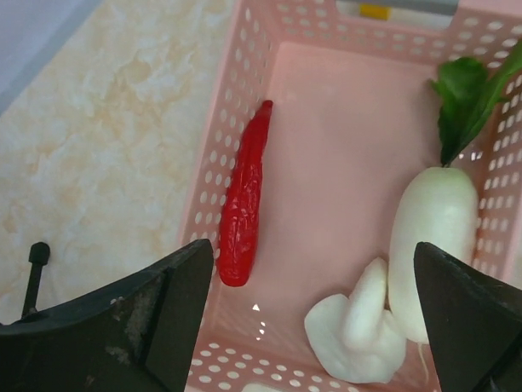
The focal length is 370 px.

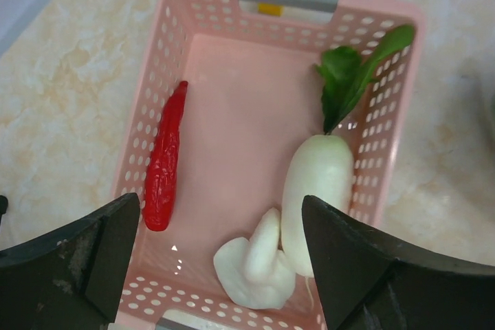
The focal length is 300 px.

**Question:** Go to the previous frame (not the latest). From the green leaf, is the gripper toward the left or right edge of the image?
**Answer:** left

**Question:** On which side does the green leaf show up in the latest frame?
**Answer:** right

